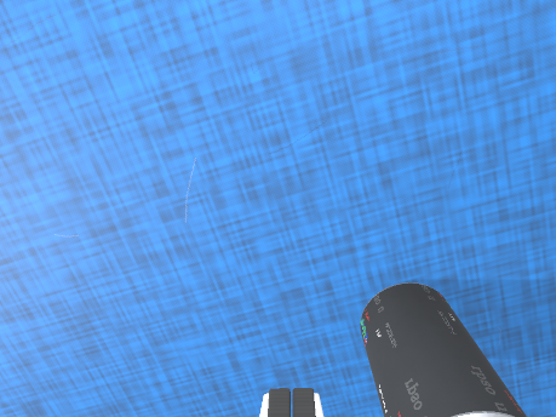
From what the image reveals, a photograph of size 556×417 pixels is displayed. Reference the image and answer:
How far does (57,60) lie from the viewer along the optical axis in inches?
9.41

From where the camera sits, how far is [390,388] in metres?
0.206

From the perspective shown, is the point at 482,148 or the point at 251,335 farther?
the point at 251,335

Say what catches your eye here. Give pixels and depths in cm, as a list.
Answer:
- can (437, 377): 18.8 cm

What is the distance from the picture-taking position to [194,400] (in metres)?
0.316

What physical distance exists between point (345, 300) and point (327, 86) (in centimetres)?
14.8

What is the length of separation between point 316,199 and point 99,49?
6.25 inches

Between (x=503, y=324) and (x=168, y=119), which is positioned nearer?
(x=168, y=119)

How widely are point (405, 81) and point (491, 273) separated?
14.7 centimetres

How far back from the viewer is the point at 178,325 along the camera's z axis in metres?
0.294

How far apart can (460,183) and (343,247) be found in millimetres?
88

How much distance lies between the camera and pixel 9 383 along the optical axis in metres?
0.316

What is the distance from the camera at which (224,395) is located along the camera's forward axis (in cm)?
31.4

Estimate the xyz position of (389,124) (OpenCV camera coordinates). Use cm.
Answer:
(6.9, -5.2, 24.3)

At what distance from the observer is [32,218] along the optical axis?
0.271 metres

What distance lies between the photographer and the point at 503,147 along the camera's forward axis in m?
0.245

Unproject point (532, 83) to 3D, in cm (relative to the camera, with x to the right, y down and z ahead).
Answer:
(15.3, -7.5, 23.3)
